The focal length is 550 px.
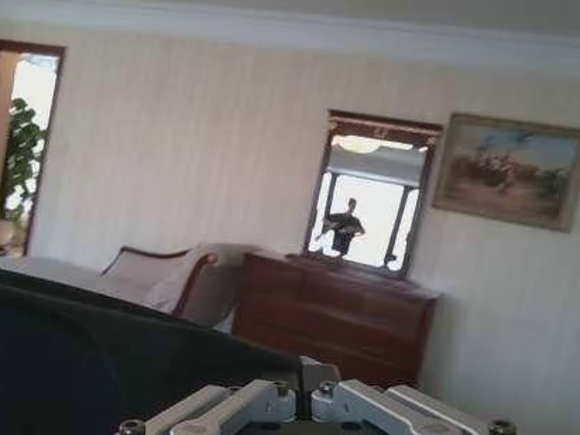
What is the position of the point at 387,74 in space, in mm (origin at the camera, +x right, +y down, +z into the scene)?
(622, -919, 3631)

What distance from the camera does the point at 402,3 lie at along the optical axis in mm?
3262

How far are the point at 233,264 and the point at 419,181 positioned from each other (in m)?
1.265

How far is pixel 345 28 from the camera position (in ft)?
12.258

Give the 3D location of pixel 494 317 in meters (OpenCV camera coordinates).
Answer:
(1.230, 0.602, 3.345)

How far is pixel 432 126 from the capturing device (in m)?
3.466

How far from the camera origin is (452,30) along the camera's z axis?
3497 millimetres

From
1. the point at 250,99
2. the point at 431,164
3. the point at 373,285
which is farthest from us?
the point at 250,99

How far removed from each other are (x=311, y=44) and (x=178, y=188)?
1378 millimetres

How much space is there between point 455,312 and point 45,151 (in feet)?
10.985

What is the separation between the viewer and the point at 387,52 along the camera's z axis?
3639mm

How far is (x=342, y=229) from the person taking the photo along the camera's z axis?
3632 millimetres

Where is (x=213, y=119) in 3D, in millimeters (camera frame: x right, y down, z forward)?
(-551, -703, 4002)

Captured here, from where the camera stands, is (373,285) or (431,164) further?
(431,164)

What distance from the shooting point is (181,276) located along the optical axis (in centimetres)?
335.0

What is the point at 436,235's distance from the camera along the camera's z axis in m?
3.479

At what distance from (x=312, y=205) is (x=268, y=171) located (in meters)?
0.410

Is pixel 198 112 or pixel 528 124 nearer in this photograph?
pixel 528 124

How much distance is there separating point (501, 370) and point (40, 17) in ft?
14.350

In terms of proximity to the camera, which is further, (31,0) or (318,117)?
(31,0)

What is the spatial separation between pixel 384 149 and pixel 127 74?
81.61 inches

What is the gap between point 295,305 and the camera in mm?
3233

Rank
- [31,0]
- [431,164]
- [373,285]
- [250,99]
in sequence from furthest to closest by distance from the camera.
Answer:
[31,0] → [250,99] → [431,164] → [373,285]
